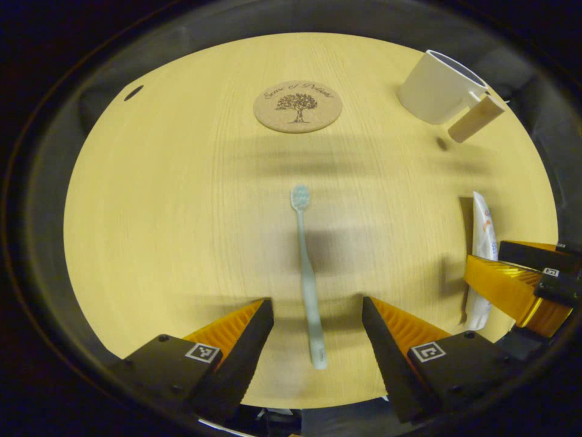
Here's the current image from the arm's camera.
Input: I want to know how far the toothbrush at column 308, row 282 is from the camera. A rough figure will do.
Output: 6 inches.
Input: Estimate the camera's range to the spot at pixel column 182, row 172. A rough figure will do.
Output: 7 inches.
Input: Is the spot at pixel column 183, row 326 out past 4.4 inches from the camera? Return a boolean.
Output: True
Input: The spot at pixel column 313, row 153 to the toothbrush at column 308, row 282, how far? A rough figure will do.
Output: 5 inches.
Input: Tell me the distance from the viewpoint to the spot at pixel column 411, row 284. A rough figure will do.
Output: 6 inches.
Input: Tell me how far into the scene the spot at pixel column 313, row 153 sits, measured from the camera. A rough figure will do.
Output: 7 inches.
Input: At what distance from the camera does the spot at pixel column 190, row 101 appear? A rough figure will do.
Output: 8 inches.
Input: How far back from the lens is the spot at pixel column 430, row 235? A rough figure will do.
Output: 6 inches.
